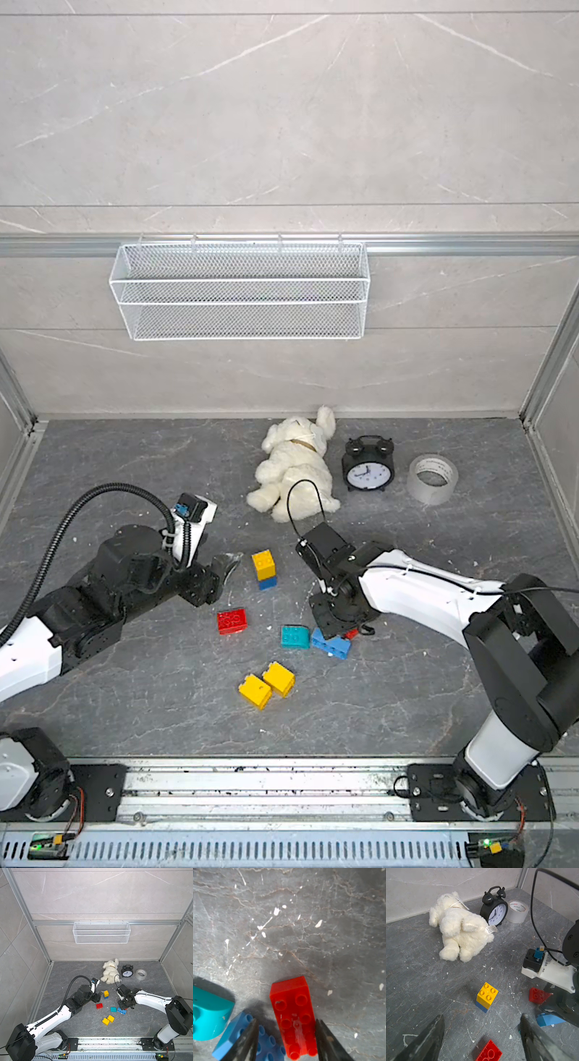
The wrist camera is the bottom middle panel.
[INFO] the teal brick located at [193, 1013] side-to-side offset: 75 millimeters left
